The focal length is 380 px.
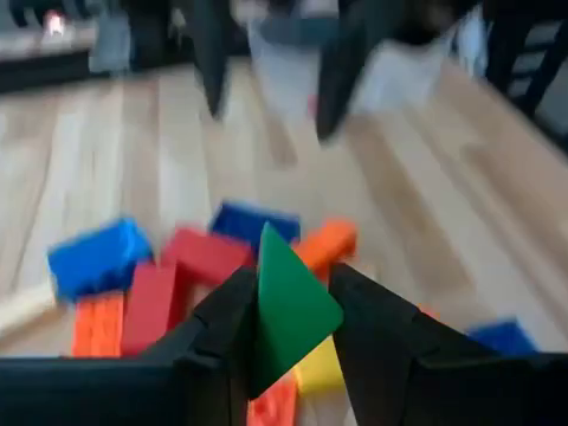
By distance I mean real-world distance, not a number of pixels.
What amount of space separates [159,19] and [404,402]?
1.615 ft

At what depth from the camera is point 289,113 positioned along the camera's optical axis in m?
0.406

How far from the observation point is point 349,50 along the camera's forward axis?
164 millimetres

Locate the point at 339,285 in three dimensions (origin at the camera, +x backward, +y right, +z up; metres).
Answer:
(-0.093, 0.013, -0.017)

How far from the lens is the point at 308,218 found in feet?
1.047

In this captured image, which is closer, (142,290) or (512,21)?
(142,290)

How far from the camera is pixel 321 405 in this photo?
0.224 m

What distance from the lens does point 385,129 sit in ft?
1.301

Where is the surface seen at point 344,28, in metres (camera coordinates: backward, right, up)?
(-0.176, 0.027, 0.083)

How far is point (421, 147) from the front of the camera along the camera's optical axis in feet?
1.238

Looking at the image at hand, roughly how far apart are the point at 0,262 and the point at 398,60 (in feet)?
1.303

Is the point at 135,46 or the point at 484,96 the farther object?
the point at 135,46

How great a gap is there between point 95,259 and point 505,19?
0.588 metres

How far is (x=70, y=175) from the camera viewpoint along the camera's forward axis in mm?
357

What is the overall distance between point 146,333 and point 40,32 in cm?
57.2

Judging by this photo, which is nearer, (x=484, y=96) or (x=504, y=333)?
(x=504, y=333)

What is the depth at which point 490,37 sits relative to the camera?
1.800 feet

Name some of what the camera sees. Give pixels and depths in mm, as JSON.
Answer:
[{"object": "green block", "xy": [285, 310], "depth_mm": 87}]
